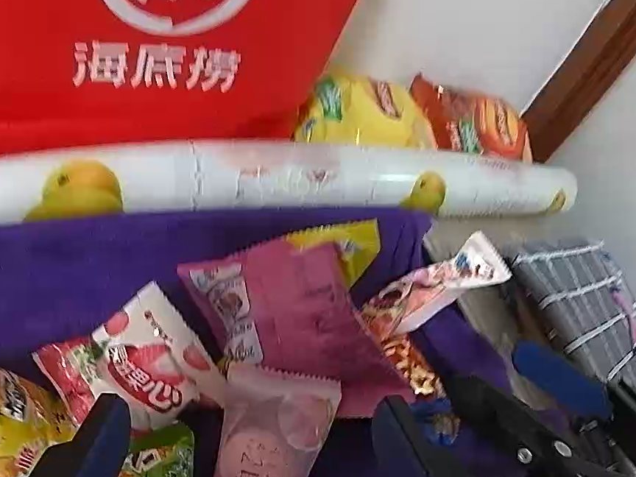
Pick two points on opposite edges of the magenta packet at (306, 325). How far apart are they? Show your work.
True span ~ 5.7 cm
Edge pixels: (238, 362), (351, 302)
Apparent span = sqrt((351 - 238)**2 + (362 - 302)**2) = 128 px
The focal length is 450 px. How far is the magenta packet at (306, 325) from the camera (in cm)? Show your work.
Distance from the camera = focal length * true span / apparent span = 450 * 5.7 / 128 = 20.0 cm
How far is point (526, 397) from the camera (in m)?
0.296
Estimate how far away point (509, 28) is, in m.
0.405
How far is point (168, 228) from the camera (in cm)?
24.1
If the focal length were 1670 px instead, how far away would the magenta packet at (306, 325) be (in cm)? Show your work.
Distance from the camera = focal length * true span / apparent span = 1670 * 5.7 / 128 = 74.4 cm
